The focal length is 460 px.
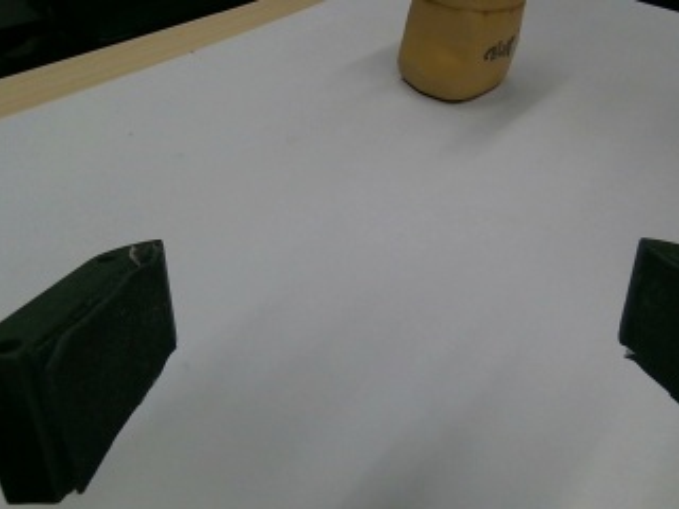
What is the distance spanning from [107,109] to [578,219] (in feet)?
0.959

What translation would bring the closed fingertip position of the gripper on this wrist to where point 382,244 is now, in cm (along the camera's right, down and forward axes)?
(0.5, -1.2, 11.0)

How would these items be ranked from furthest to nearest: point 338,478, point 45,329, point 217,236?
1. point 217,236
2. point 338,478
3. point 45,329

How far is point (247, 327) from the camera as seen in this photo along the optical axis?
0.191 m

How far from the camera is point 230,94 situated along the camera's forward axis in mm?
317

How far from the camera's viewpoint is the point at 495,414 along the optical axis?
16.5cm

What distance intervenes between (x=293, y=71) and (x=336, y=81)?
35 millimetres

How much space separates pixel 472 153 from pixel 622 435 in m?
0.172

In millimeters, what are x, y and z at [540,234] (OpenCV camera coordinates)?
(102, -10, 227)

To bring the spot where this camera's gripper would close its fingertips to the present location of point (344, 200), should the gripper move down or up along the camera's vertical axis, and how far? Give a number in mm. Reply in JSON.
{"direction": "up", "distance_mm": 36}

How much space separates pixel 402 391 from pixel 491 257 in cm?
8.4

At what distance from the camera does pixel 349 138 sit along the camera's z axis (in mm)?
282

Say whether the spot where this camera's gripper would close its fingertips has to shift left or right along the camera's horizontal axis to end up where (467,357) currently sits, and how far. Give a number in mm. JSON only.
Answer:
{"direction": "right", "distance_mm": 35}

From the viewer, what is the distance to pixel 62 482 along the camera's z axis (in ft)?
0.219

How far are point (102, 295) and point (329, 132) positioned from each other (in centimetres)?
22.9

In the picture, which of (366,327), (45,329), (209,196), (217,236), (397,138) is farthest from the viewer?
(397,138)

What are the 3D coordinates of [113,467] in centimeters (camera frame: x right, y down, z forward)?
(-7.4, 7.0, 15.4)

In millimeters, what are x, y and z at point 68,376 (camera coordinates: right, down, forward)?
(-38, 17, 67)

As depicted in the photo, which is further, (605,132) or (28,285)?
(605,132)

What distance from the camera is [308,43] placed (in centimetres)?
37.3

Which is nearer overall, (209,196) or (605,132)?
(209,196)

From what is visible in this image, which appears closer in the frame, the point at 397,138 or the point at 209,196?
the point at 209,196

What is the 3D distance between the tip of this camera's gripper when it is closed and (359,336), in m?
0.080

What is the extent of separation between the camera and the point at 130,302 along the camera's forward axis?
0.264ft

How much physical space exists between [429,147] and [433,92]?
5.6 centimetres

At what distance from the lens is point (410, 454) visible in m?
0.156

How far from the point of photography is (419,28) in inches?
11.54
